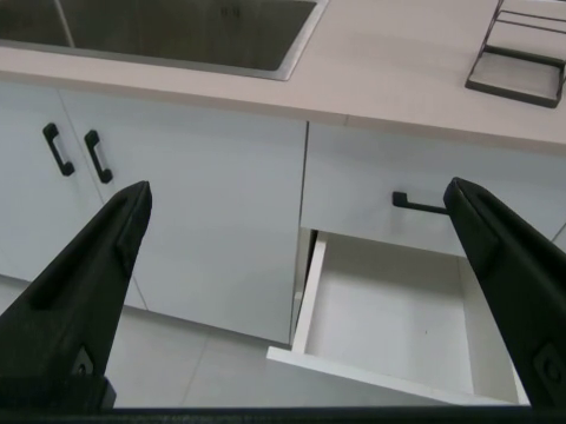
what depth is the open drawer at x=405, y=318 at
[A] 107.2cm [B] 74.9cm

B

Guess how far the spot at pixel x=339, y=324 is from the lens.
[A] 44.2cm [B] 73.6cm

B

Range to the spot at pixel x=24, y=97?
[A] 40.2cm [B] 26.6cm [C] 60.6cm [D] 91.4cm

C

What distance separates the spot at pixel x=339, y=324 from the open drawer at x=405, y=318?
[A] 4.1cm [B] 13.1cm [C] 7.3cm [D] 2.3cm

B

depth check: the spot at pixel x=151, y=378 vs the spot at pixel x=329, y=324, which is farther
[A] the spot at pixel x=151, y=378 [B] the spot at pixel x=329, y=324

A

